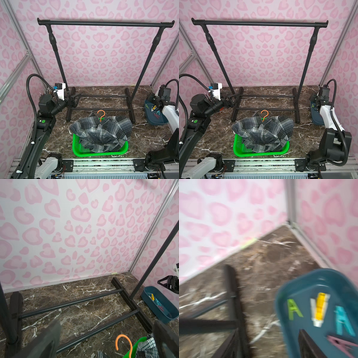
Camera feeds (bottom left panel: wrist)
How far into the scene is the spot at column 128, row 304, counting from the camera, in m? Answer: 0.603 metres
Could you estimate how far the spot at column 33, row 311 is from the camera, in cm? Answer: 44.8 centimetres
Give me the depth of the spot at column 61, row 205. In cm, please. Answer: 44.2 centimetres
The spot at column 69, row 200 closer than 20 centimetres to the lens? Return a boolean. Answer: false
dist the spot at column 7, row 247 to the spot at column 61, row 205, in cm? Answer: 26.4 centimetres
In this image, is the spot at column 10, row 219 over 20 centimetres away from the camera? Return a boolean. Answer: true
